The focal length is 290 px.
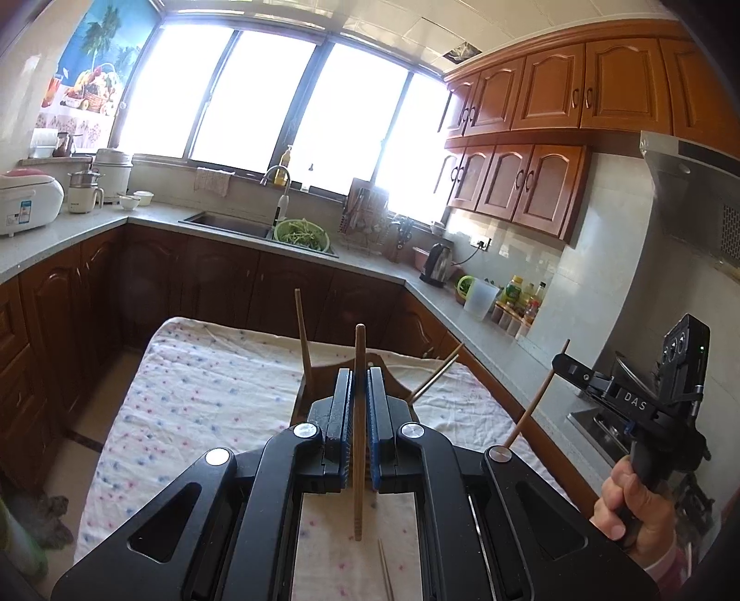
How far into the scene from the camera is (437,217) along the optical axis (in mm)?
2108

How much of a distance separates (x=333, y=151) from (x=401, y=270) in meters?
0.967

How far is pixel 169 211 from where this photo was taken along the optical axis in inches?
50.53

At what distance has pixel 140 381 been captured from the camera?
1.177 ft

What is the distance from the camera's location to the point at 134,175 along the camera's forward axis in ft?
4.340

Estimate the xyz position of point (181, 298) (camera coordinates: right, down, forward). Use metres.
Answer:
(-0.845, -0.022, 1.206)

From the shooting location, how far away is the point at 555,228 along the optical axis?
2.910 feet

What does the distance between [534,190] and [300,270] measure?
3.740 feet

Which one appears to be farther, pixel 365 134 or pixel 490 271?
pixel 365 134

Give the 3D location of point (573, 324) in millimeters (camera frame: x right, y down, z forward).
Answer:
(784, 77, 811)

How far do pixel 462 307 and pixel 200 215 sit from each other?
147.8 cm

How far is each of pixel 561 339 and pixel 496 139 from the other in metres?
1.058

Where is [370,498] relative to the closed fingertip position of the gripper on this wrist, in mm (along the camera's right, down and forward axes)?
(20, 236, 200)

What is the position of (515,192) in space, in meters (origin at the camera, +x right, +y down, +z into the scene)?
(0.745, -0.518, 1.114)

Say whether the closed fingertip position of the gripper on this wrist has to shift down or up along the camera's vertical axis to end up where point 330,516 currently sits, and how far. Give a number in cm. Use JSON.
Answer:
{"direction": "down", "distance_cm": 23.4}

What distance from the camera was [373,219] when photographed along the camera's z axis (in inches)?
64.98

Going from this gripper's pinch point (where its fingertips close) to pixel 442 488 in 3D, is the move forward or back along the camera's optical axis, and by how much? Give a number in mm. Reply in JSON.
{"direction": "back", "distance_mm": 77}

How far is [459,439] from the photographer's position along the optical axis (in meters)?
0.496

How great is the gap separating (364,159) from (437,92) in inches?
34.30

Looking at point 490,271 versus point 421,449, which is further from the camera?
point 490,271

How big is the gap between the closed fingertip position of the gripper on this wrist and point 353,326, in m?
1.344

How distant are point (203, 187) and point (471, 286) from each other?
63.29 inches

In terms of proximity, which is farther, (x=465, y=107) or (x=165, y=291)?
(x=465, y=107)

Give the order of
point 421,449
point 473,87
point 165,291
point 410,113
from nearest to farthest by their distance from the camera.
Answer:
1. point 421,449
2. point 165,291
3. point 473,87
4. point 410,113

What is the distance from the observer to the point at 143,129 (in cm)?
133.5

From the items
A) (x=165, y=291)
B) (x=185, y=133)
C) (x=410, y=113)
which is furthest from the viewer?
(x=410, y=113)

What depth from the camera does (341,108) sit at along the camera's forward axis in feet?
5.454
